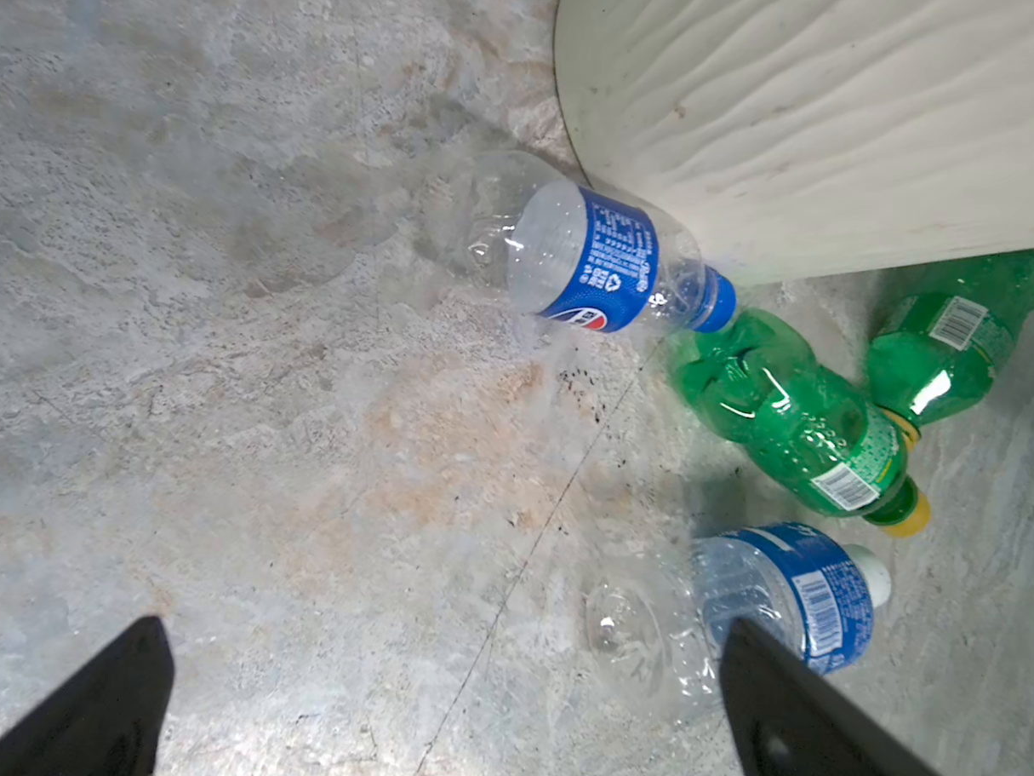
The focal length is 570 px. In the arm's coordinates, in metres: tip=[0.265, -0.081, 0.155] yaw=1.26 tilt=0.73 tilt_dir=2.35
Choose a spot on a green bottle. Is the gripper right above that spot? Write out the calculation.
Green bottle: at (755, 382)
Spot straight below the gripper: (296, 511)
Error right in the picture ≈ 0.203 m
Error up in the picture ≈ 0.049 m
Picture right, in the arm's axes = (cos(yaw), sin(yaw)) = (cos(1.26), sin(1.26)) = (0.306, 0.952)
Picture up, in the arm's axes = (-sin(yaw), cos(yaw)) = (-0.952, 0.306)
Move = error right × picture right + error up × picture up = 0.203 × (0.306, 0.952) + 0.049 × (-0.952, 0.306) = (0.015, 0.208) m
Target = tip + move = (0.265, -0.081) + (0.015, 0.208) = (0.280, 0.127) m
Distance to move = √(0.015² + 0.208²) = 0.209 m
Lined up (within 0.02 m)? 0.209 ≥ 0.02, so no
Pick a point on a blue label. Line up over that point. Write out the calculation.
Blue label: at (602, 301)
Spot straight below the gripper: (296, 511)
Error right in the picture ≈ 0.116 m
Error up in the picture ≈ 0.079 m
Picture right, in the arm's axes = (cos(yaw), sin(yaw)) = (cos(1.26), sin(1.26)) = (0.306, 0.952)
Picture up, in the arm's axes = (-sin(yaw), cos(yaw)) = (-0.952, 0.306)
Move = error right × picture right + error up × picture up = 0.116 × (0.306, 0.952) + 0.079 × (-0.952, 0.306) = (-0.040, 0.135) m
Target = tip + move = (0.265, -0.081) + (-0.040, 0.135) = (0.225, 0.054) m
Distance to move = √((-0.040)² + 0.135²) = 0.141 m
Lined up before moving (within 0.02 m)? 0.141 ≥ 0.02, so no
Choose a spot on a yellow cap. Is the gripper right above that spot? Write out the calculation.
Yellow cap: at (908, 527)
Spot straight below the gripper: (296, 511)
Error right in the picture ≈ 0.323 m
Error up in the picture ≈ -0.022 m
Picture right, in the arm's axes = (cos(yaw), sin(yaw)) = (cos(1.26), sin(1.26)) = (0.306, 0.952)
Picture up, in the arm's axes = (-sin(yaw), cos(yaw)) = (-0.952, 0.306)
Move = error right × picture right + error up × picture up = 0.323 × (0.306, 0.952) + (-0.022) × (-0.952, 0.306) = (0.120, 0.301) m
Target = tip + move = (0.265, -0.081) + (0.120, 0.301) = (0.385, 0.220) m
Distance to move = √(0.120² + 0.301²) = 0.324 m
Lined up (within 0.02 m)? 0.324 ≥ 0.02, so no
